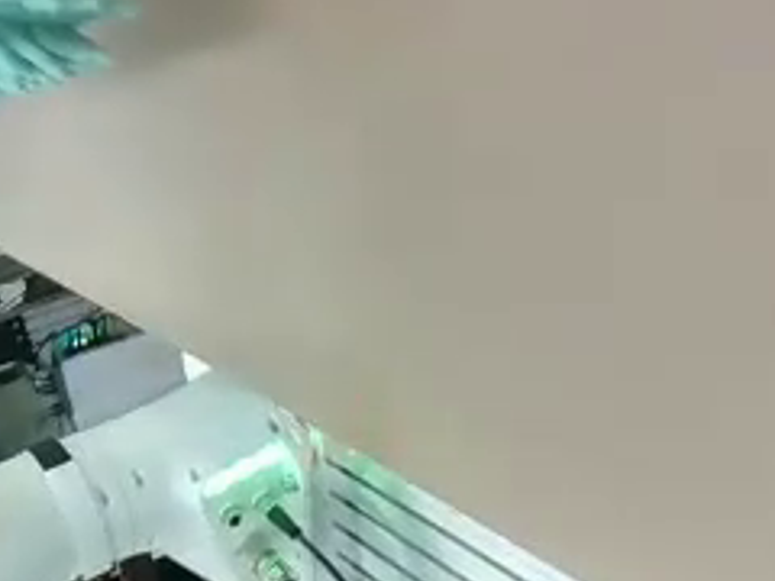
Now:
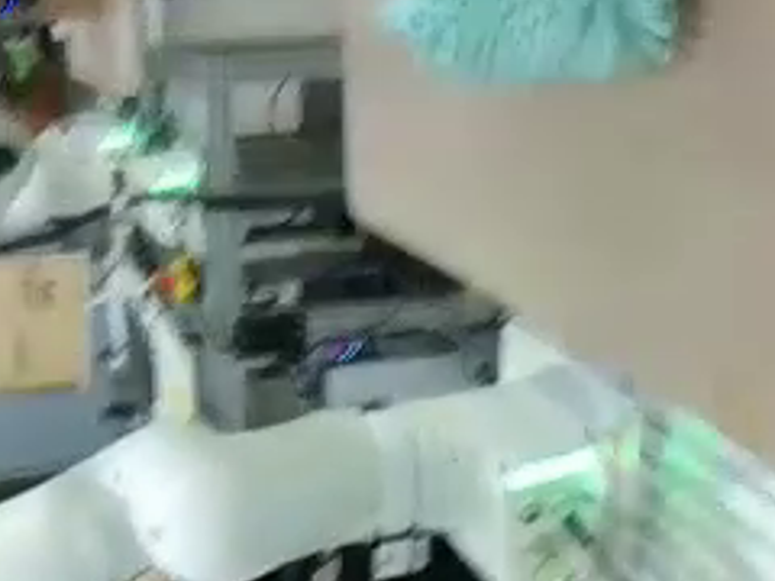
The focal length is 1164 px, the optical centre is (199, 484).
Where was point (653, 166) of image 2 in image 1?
[232, 175]
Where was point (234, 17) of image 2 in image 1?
out of view
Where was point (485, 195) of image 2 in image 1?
[97, 218]
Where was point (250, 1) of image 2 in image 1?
out of view
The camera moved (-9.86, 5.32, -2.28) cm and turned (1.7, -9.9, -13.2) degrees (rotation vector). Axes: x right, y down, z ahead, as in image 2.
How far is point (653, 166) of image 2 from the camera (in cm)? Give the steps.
Same point in image 1: (232, 175)
Lens distortion: too large to triangulate
Depth ≈ 57.6 cm
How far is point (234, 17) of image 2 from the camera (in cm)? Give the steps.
Same point in image 1: out of view, so can't triangulate
Depth ≈ 337.4 cm
